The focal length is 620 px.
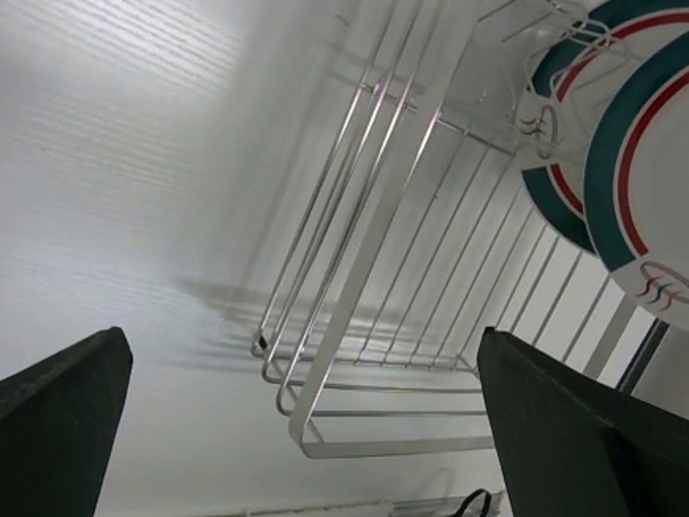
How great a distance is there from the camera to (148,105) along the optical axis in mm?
335

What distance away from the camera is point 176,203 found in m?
0.369

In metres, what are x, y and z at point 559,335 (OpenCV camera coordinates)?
(0.241, 0.086, 0.698)

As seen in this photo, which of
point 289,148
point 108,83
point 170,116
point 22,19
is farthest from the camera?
point 289,148

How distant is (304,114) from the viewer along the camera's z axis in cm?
39.3

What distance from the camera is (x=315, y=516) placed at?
57.2 cm

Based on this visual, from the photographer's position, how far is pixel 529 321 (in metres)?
0.649

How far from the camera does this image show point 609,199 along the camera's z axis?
42.5cm

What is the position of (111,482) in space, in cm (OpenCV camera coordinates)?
(-16.2, 15.6, 42.6)

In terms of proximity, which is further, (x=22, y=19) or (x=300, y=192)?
(x=300, y=192)

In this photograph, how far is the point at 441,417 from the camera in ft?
2.059

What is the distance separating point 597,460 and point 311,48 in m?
0.336

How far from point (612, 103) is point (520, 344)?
351mm

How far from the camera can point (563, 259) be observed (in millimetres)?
636

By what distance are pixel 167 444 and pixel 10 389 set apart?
14.38 inches

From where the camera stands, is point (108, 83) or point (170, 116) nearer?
point (108, 83)

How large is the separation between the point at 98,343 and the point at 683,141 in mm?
395

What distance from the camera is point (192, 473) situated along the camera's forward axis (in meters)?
0.466

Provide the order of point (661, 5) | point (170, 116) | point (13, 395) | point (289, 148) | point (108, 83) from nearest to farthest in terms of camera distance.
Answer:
point (13, 395)
point (108, 83)
point (170, 116)
point (289, 148)
point (661, 5)

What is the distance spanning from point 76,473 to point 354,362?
0.404 metres

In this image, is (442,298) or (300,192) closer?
(300,192)

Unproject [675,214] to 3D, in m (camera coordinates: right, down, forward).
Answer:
(0.214, -0.028, 0.404)

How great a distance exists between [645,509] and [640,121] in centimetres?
39.8
